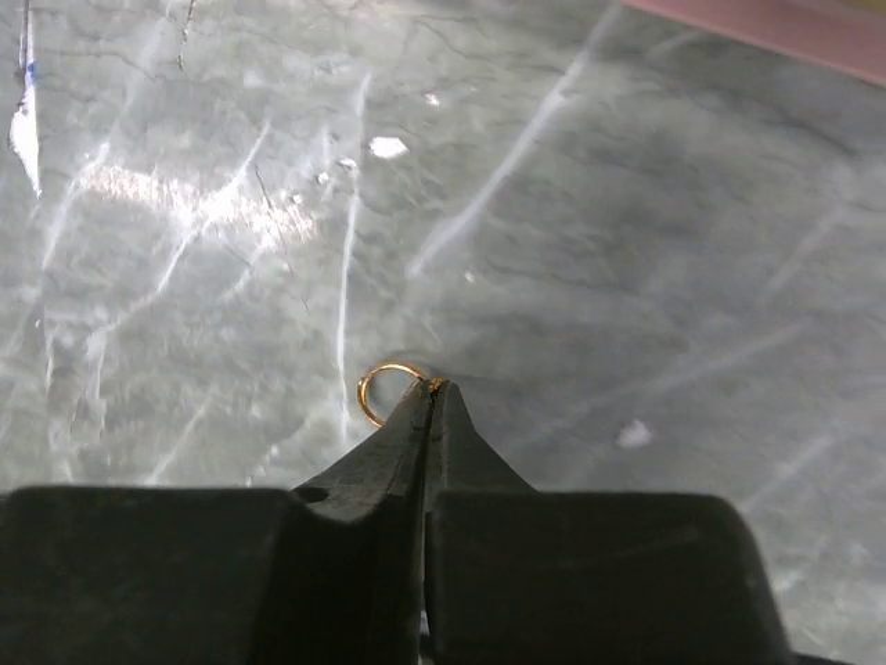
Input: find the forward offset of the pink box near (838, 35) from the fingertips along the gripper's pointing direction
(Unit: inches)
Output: 1.8 inches.
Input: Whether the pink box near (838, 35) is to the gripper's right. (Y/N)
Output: Y.
